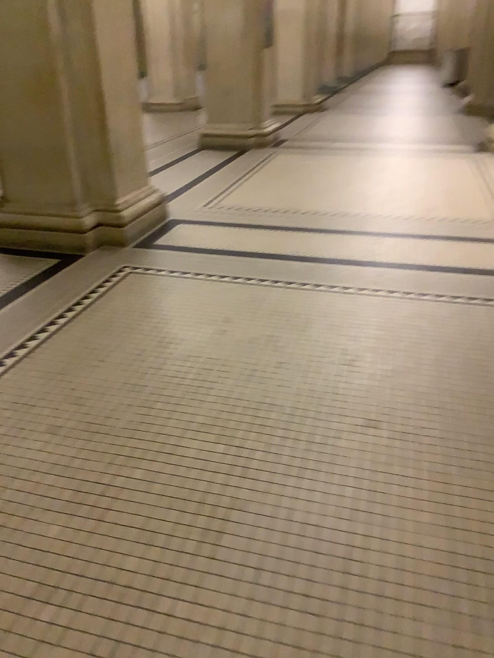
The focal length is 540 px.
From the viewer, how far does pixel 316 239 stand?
367 centimetres

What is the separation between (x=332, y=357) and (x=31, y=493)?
1.26 metres

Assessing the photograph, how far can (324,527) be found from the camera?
1.50 metres

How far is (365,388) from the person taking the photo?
6.83 ft

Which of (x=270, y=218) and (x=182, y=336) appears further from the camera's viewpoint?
(x=270, y=218)

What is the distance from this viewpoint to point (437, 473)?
5.46ft

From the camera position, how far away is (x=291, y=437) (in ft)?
6.05

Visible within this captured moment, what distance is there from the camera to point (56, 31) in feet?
10.3

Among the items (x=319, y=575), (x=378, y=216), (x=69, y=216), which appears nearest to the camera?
(x=319, y=575)

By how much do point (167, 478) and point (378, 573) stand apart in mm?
676

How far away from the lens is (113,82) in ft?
11.0

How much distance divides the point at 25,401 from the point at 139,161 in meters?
2.14

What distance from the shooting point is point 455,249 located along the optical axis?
3389 millimetres

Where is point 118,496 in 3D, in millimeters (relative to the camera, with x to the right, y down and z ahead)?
(-381, 520, 1624)

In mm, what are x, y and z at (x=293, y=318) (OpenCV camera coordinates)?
(228, -15, 2625)

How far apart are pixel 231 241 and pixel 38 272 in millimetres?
1239

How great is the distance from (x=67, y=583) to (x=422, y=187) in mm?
4263

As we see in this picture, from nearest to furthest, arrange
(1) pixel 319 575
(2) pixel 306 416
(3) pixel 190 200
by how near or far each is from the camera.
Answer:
(1) pixel 319 575 → (2) pixel 306 416 → (3) pixel 190 200

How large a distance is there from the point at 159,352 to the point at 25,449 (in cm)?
73

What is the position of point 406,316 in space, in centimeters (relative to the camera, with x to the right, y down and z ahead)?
(77, -3, 262)

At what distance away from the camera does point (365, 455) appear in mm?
1748

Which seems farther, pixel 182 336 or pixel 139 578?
pixel 182 336

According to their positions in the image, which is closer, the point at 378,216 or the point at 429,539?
the point at 429,539
